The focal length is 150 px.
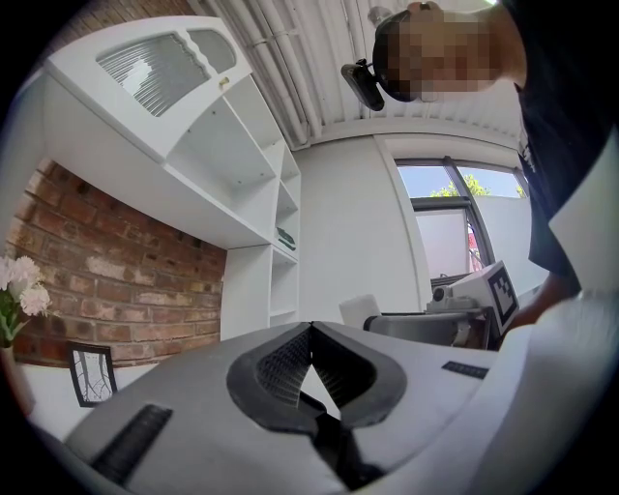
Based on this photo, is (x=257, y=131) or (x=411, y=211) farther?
(x=411, y=211)

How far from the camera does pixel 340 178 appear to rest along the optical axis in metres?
1.342

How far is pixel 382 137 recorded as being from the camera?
1397mm

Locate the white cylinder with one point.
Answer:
(358, 309)

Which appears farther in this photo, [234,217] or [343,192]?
[343,192]

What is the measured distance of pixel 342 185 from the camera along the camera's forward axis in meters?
1.307

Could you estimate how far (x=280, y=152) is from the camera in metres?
0.724

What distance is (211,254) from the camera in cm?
60.9

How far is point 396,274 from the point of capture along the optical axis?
0.949 meters

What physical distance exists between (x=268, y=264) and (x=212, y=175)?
48.6 cm

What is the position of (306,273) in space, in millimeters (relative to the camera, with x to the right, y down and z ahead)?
(-37, 205, 1126)

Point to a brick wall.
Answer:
[87,280]

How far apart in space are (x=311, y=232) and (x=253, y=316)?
0.864 m

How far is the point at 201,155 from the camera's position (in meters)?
0.469

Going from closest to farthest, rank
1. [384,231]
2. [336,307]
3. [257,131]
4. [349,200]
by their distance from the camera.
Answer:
[257,131], [336,307], [384,231], [349,200]

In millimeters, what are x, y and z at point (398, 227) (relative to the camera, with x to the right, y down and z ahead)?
(694, -152, 1045)

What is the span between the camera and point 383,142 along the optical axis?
1.367 metres

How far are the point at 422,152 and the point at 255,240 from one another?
226.9cm

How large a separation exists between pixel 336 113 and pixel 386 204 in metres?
1.348
